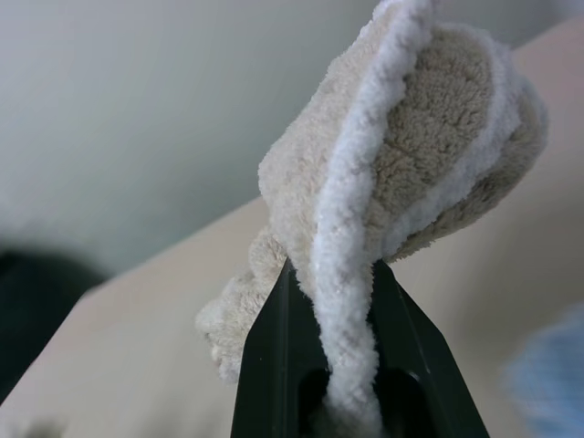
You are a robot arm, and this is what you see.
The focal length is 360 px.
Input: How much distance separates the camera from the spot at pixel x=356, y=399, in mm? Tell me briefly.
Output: The spot at pixel x=356, y=399 sits 57 mm from the camera.
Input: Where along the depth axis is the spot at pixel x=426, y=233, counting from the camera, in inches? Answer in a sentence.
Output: Relative to the camera, the spot at pixel x=426, y=233 sits at a depth of 3.4 in.
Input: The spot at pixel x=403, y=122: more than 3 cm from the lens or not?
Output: yes
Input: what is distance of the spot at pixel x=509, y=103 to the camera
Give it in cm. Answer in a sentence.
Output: The camera sees the spot at pixel x=509, y=103 at a depth of 7.8 cm.
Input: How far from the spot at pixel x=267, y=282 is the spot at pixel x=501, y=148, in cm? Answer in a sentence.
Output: The segment joining the spot at pixel x=501, y=148 and the spot at pixel x=267, y=282 has a length of 7.0 cm.
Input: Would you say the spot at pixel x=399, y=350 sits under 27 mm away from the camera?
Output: no
